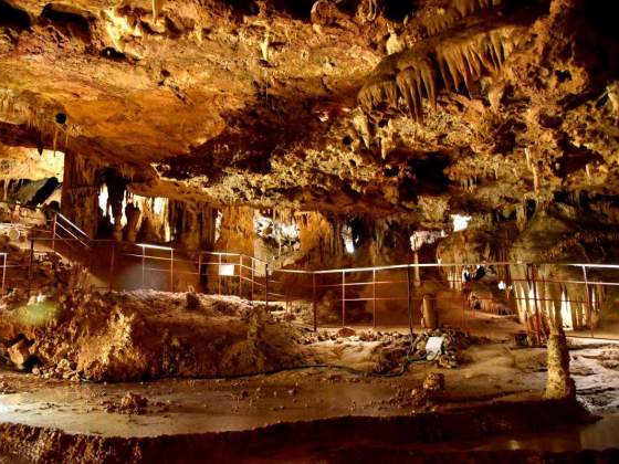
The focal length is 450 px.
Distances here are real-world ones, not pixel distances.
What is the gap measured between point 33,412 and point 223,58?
513cm

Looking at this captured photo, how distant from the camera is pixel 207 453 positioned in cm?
422

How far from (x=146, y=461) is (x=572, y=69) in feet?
22.2

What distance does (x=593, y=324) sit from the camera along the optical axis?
35.6 feet

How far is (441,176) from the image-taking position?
11080 millimetres

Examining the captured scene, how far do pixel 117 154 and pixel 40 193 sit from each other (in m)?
10.7

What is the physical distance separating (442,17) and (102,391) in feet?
22.0

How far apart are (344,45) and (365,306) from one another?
13184 millimetres

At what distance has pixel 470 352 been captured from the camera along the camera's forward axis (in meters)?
8.56

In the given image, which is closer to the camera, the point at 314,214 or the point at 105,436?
the point at 105,436

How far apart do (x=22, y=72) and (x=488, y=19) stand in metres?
6.91

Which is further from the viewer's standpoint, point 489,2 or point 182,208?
point 182,208

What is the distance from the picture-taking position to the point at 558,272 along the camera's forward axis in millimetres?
11613

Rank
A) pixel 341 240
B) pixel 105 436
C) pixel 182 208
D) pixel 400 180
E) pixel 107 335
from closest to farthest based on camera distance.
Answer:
pixel 105 436, pixel 107 335, pixel 400 180, pixel 182 208, pixel 341 240

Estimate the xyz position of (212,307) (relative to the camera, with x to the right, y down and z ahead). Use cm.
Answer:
(-205, 160, 934)

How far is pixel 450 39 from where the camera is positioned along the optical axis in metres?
5.73

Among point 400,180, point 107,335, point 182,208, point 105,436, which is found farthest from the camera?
point 182,208

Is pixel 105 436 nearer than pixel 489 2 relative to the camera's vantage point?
Yes

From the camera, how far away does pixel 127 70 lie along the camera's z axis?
678cm

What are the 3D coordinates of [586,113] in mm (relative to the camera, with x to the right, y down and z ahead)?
(4327, -1860, 7103)

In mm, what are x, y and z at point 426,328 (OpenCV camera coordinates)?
(2763, 2298, 10667)

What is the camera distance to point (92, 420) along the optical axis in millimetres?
4697

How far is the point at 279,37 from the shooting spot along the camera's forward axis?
582 cm
